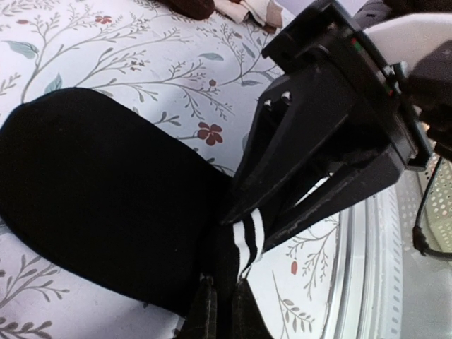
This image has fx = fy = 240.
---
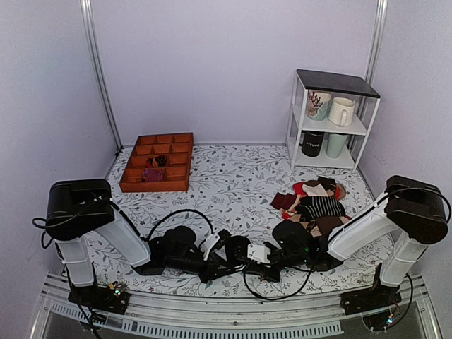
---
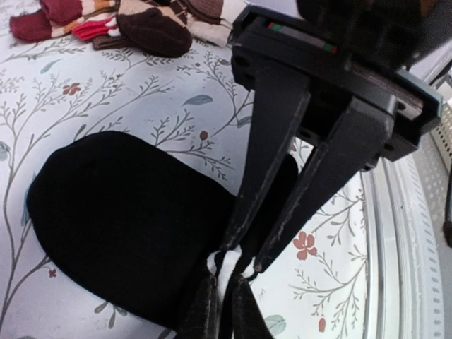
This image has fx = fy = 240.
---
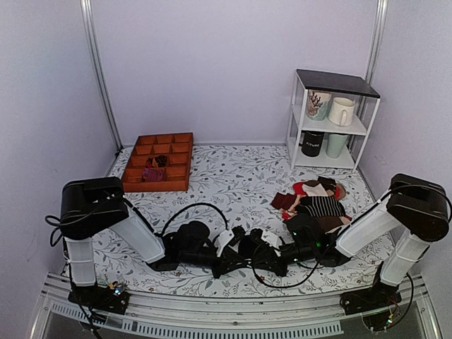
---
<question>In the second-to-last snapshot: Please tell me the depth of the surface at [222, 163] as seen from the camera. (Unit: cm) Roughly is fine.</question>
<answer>~15 cm</answer>
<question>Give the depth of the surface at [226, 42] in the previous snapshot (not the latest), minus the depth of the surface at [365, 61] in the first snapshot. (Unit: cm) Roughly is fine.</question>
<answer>15 cm</answer>
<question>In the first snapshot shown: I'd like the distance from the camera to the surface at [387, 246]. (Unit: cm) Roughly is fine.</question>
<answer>~20 cm</answer>
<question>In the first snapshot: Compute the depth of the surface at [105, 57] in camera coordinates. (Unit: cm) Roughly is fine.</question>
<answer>~13 cm</answer>
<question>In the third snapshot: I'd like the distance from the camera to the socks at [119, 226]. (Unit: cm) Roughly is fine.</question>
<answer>~10 cm</answer>
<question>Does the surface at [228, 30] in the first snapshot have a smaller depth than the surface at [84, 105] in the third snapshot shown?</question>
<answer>nope</answer>
